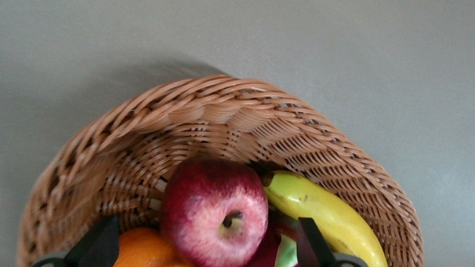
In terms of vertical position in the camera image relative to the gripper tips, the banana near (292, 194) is further up.
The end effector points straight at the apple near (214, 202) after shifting 3 mm to the right and 14 mm up.
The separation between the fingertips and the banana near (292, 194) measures 105 mm.
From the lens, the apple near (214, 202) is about 174 mm away.
